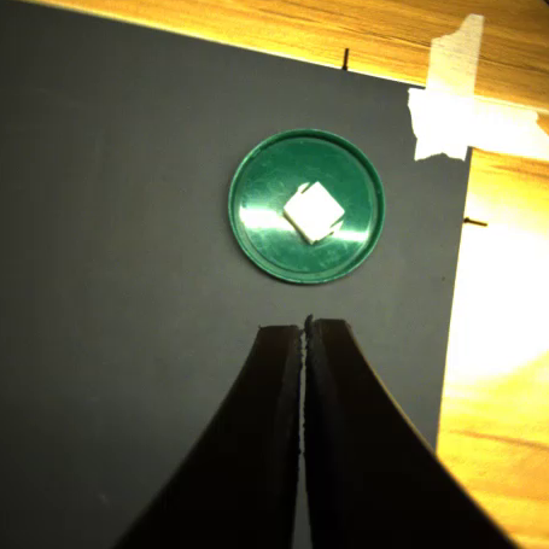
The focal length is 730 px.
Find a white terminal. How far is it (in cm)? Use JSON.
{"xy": [314, 210], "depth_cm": 31.3}
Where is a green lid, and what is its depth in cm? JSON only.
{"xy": [260, 198], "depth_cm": 31.7}
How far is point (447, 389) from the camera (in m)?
0.32
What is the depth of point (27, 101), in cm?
31.2
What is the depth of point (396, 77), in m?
0.33
